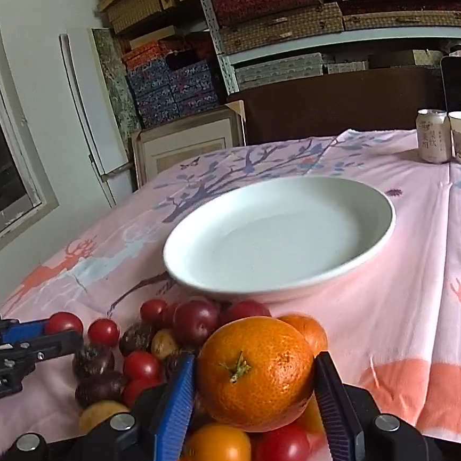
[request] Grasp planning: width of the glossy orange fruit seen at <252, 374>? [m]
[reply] The physical width of the glossy orange fruit seen at <252, 374> comes out to 0.041m.
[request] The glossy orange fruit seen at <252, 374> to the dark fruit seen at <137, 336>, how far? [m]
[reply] A straight line from the glossy orange fruit seen at <252, 374> to the dark fruit seen at <137, 336> would be 0.196m long.
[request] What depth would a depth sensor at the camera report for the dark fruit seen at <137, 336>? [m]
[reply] Along the camera's viewing axis, the dark fruit seen at <137, 336> is 0.269m out.
